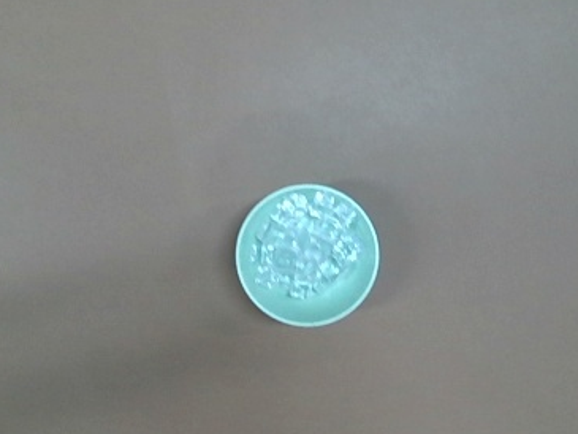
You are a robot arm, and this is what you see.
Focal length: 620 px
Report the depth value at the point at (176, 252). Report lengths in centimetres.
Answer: Roughly 62.6 centimetres.
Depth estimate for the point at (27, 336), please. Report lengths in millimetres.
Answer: It's roughly 635 millimetres from the lens.
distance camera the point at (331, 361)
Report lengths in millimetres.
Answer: 635 millimetres, roughly.
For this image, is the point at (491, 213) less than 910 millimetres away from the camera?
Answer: yes
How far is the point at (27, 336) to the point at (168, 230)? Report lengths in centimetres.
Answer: I'd say 18.8 centimetres.
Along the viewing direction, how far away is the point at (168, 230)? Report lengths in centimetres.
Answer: Maybe 62.4 centimetres.
